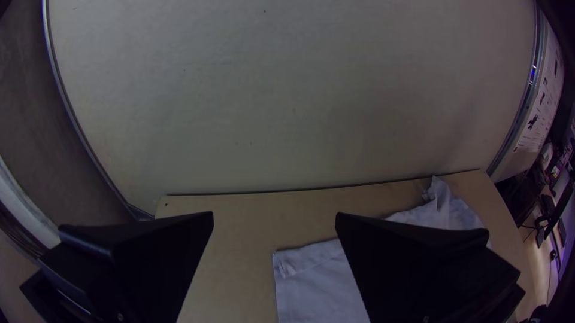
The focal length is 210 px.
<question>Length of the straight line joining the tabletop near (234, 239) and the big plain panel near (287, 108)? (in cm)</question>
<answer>29.0 centimetres</answer>
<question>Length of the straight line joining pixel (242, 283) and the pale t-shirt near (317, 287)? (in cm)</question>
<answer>14.2 centimetres</answer>
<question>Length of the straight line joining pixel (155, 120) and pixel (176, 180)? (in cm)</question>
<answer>17.3 centimetres</answer>
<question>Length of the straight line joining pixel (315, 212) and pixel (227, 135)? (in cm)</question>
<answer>26.3 centimetres</answer>
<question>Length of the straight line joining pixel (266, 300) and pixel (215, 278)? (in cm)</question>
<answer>10.9 centimetres</answer>
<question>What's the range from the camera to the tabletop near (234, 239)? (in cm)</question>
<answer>41.7 centimetres</answer>
